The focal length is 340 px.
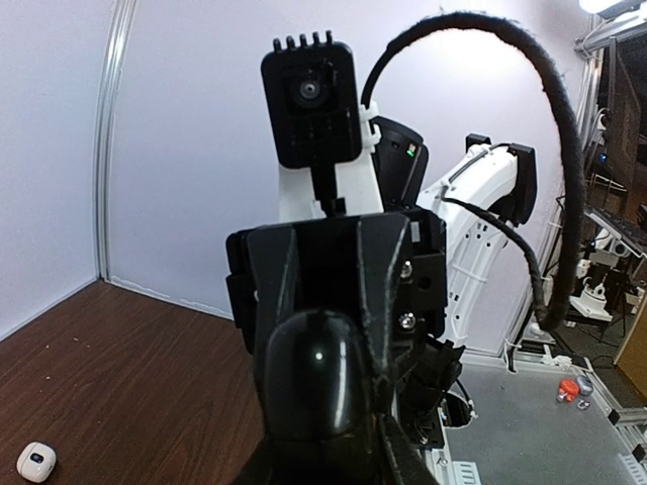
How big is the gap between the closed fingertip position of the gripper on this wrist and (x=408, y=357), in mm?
48

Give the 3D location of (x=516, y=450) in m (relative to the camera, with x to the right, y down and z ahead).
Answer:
(0.299, 0.322, 0.434)

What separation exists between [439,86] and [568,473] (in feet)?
2.350

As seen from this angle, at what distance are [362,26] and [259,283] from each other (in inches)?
24.62

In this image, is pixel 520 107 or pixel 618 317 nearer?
pixel 520 107

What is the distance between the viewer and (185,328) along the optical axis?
61.8cm

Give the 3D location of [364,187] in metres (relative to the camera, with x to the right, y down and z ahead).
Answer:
(0.015, -0.030, 0.156)

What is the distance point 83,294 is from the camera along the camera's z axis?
0.631m

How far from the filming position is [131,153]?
0.665m

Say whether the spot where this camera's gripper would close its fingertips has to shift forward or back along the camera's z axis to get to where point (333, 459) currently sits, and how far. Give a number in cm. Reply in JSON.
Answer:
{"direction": "back", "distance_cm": 4.1}

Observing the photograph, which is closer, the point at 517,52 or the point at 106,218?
the point at 517,52

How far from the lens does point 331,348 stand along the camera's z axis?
6.2 centimetres

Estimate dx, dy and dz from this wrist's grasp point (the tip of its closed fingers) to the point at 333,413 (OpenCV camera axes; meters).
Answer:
(-0.001, -0.025, -0.040)

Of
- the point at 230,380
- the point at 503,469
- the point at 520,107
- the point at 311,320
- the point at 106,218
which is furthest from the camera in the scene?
the point at 106,218

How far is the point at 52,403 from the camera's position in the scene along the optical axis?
0.344m

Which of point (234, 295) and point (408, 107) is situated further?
point (408, 107)

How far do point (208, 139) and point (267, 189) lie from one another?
16.4 cm

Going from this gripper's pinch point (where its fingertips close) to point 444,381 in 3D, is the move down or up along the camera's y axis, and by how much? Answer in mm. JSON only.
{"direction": "down", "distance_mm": 135}

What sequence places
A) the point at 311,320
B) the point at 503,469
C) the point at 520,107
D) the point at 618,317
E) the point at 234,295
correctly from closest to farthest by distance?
the point at 311,320
the point at 234,295
the point at 503,469
the point at 520,107
the point at 618,317

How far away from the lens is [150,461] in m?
0.327

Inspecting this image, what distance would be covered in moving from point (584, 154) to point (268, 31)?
677mm

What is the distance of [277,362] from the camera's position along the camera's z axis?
0.061m

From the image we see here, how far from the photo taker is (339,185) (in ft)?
0.501

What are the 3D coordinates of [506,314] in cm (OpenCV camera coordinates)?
(39.1, 14.0, 68.6)

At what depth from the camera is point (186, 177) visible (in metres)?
0.667

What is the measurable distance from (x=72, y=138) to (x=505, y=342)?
3.524ft

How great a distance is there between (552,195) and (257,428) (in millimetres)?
686
